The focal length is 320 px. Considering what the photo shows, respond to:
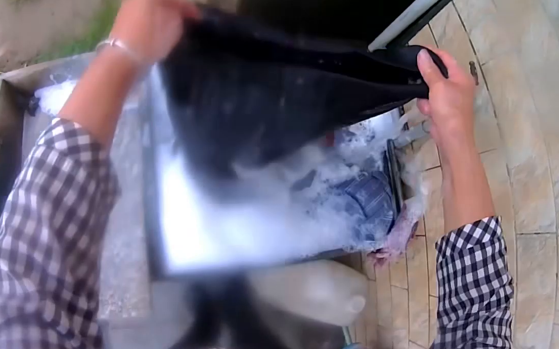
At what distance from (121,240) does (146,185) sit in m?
0.12

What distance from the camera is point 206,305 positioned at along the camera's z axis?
1.11 meters

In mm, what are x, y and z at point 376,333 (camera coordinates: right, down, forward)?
(320, 492, 874)

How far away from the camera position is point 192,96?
40.0 centimetres

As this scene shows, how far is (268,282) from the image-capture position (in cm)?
98.2

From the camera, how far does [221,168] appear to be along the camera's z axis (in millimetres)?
612

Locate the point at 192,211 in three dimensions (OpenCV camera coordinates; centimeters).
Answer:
(-16.8, 7.2, 59.2)

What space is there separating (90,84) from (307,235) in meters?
0.50

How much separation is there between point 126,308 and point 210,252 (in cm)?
19.4

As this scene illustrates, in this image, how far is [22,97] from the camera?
0.58 meters

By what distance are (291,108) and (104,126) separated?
0.896 feet

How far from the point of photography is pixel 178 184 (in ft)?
1.97

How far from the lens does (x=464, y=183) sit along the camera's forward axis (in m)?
0.31

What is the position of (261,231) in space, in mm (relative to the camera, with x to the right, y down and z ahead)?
(-34, 110, 605)

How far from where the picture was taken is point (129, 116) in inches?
25.82

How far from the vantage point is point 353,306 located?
2.882 feet
